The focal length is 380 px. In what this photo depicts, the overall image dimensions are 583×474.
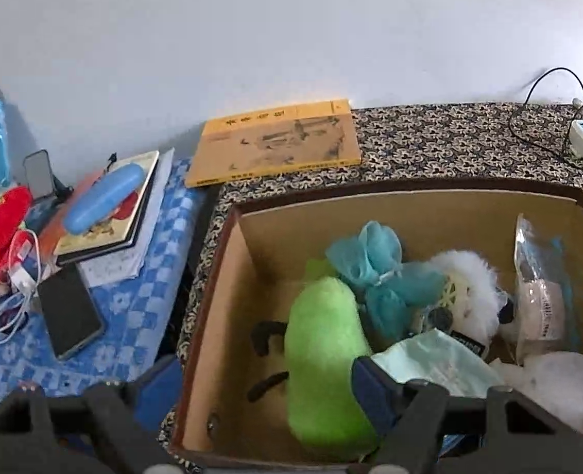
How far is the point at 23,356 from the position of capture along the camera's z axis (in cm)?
38.4

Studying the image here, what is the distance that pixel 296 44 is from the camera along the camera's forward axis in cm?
55.5

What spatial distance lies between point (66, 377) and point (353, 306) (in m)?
0.336

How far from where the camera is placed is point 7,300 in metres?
0.465

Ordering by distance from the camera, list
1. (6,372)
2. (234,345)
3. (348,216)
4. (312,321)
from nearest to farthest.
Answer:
(312,321) < (234,345) < (348,216) < (6,372)

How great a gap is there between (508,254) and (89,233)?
0.540m

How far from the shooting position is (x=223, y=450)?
24.3 cm

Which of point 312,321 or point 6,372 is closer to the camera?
point 312,321

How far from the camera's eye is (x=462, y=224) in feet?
1.040

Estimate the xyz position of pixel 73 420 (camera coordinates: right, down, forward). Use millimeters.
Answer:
(-56, 46, 78)

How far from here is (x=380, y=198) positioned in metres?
0.313

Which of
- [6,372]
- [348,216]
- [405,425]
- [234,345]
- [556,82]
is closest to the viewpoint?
[405,425]

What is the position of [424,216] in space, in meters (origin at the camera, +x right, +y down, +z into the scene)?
(0.115, -0.019, 0.318)

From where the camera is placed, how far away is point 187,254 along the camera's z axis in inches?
18.90

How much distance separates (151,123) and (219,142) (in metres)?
0.166

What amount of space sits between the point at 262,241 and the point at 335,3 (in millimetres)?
406

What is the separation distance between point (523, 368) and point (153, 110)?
667 millimetres

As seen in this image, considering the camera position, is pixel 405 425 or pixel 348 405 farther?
pixel 348 405

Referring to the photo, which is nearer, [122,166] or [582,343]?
[582,343]

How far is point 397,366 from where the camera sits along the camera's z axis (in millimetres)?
227

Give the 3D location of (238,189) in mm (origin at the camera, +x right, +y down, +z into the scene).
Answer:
(-72, -65, 518)

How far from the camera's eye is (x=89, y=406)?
77 mm

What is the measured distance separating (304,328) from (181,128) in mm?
527
